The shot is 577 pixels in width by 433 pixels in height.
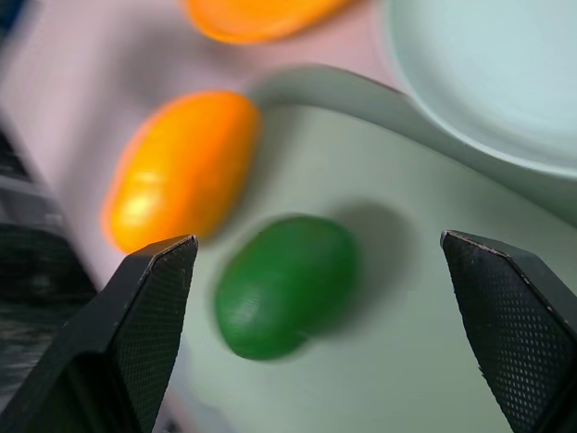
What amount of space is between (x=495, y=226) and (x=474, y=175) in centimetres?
2.3

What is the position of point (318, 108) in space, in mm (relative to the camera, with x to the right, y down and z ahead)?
(17, -60, 204)

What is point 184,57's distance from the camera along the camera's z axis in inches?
11.54

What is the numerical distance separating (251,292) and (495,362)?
0.091 metres

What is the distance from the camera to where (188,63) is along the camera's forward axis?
0.947 ft

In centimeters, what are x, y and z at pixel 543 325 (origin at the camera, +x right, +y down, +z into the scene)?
(4.4, 1.9, 6.2)

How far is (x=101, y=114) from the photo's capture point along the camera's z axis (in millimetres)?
361

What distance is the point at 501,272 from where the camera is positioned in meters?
0.074

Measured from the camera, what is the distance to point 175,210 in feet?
0.627

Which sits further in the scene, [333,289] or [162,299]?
[333,289]

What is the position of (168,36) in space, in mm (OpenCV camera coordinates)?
(-104, -156, 313)

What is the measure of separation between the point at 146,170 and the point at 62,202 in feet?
0.794

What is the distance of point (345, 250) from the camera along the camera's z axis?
0.495 ft

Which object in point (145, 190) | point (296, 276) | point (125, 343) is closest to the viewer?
point (125, 343)

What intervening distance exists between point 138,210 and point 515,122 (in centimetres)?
18.1

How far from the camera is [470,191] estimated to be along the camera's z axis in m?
0.151

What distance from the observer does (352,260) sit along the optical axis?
6.00 inches

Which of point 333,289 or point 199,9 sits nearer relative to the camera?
point 333,289

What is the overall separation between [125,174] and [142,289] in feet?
0.502

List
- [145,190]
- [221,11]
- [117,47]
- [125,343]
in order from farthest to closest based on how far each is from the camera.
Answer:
[117,47], [221,11], [145,190], [125,343]

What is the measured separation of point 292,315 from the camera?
0.143m

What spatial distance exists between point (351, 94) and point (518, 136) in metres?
0.083
